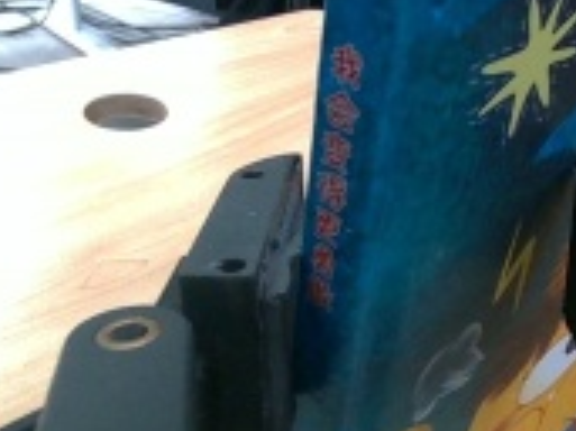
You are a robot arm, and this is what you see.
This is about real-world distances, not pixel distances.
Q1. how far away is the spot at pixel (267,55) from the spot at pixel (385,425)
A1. It's about 48.8 centimetres.

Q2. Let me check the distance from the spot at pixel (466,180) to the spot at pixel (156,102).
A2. Just about 42.0 centimetres.

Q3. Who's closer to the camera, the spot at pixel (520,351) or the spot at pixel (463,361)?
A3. The spot at pixel (463,361) is closest.

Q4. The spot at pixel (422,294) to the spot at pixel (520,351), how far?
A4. Best guess: 4.7 centimetres.

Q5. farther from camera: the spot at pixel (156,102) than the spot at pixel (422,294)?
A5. Yes.

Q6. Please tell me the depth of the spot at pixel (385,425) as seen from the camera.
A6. Estimated at 9.5 centimetres.

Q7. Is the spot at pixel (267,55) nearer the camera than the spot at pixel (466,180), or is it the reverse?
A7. the spot at pixel (466,180)

